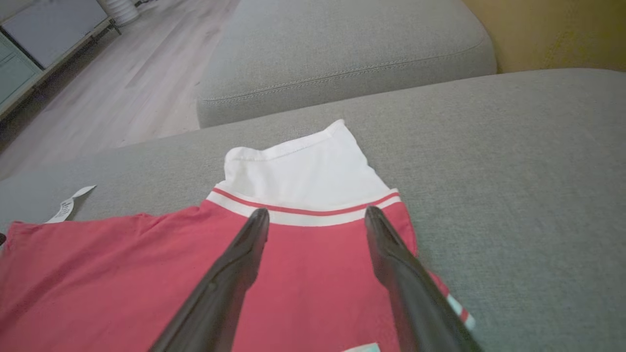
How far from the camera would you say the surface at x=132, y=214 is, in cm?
Close to 23.8 centimeters.
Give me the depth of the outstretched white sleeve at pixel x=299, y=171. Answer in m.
Its depth is about 0.222 meters.
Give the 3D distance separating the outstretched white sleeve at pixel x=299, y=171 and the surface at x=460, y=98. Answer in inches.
The distance is about 7.5 inches.
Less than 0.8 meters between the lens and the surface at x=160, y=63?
no
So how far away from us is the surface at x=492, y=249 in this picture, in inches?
About 6.0 inches.
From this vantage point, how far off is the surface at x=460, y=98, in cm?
The surface at x=460, y=98 sits about 25.2 centimeters away.
